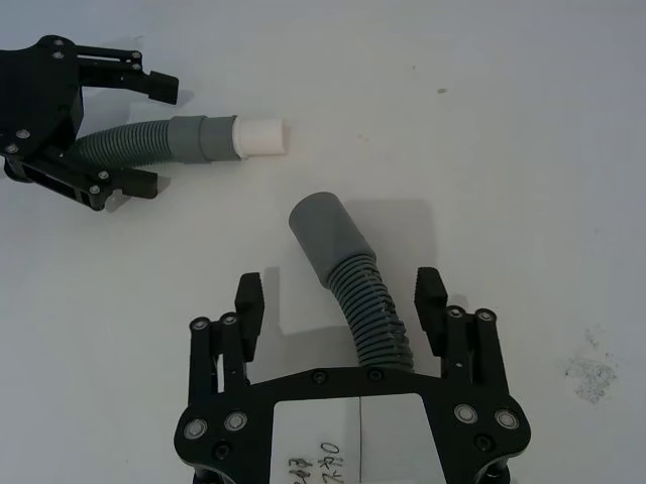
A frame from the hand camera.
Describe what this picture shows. Two black grippers are over a pale, slightly marked surface with two grey ribbed hoses, one of which has a white end piece.
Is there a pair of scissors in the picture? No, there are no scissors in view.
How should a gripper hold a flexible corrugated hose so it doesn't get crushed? Gently, by its smooth, stiffer end
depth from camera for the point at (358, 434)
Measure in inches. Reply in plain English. Around 3.9in.
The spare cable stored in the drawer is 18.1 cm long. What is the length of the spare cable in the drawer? 18.1 cm
